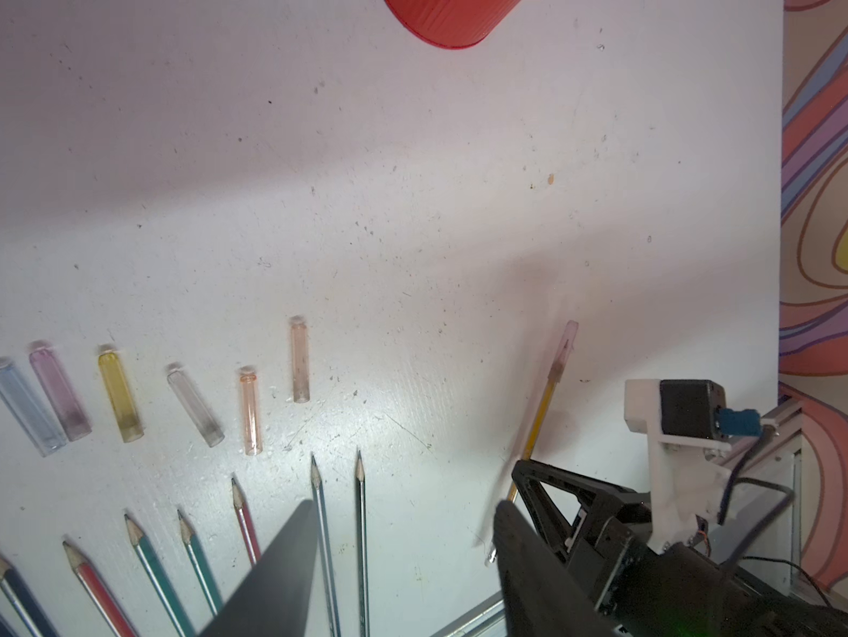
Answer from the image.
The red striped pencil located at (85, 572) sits 23.2 centimeters from the gripper's fingertips.
